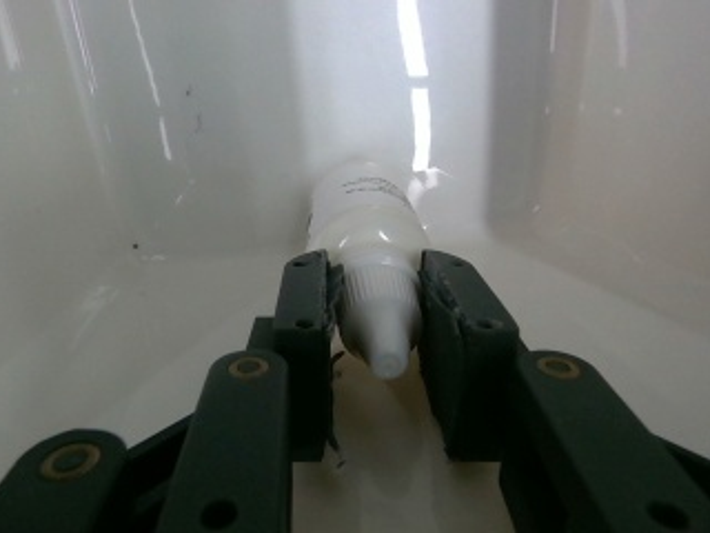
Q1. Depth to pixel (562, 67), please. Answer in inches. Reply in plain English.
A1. Seen from the camera, pixel (562, 67) lies at a depth of 6.4 inches.

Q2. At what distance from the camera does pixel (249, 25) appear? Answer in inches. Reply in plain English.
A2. Relative to the camera, pixel (249, 25) sits at a depth of 5.9 inches.

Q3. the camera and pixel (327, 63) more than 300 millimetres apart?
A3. No.

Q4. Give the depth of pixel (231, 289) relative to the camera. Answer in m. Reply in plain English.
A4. The estimated depth of pixel (231, 289) from the camera is 0.160 metres.

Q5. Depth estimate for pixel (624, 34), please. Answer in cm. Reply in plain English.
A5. The estimated depth of pixel (624, 34) from the camera is 14.6 centimetres.

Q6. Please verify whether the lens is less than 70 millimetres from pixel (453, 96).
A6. No.

